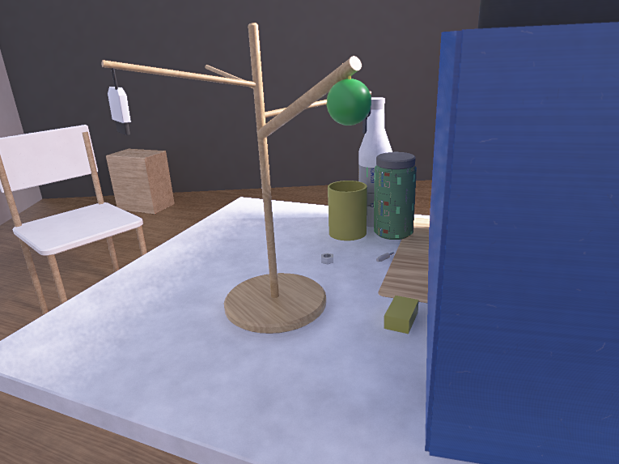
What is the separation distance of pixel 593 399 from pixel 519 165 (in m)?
0.19

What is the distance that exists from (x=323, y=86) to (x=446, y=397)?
0.29 metres

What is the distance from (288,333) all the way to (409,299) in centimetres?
16.1

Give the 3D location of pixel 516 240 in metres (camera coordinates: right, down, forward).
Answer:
(0.136, 0.005, 0.303)

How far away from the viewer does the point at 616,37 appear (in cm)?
24.7

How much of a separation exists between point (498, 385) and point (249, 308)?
33.0 cm

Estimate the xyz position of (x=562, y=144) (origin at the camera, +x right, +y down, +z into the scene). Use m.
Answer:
(0.151, -0.052, 0.274)

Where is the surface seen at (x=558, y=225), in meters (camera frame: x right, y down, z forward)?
(0.159, -0.004, 0.293)

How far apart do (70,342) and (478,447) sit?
1.559ft

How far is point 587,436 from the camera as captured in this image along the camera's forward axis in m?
0.35

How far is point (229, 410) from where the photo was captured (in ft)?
1.48

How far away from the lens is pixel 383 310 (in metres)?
0.60

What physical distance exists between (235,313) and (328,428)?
0.691 ft

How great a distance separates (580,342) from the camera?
319mm

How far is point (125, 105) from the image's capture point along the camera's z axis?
0.43 metres

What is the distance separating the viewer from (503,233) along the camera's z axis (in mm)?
303

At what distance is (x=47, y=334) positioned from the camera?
0.58m

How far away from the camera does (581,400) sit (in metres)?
0.34
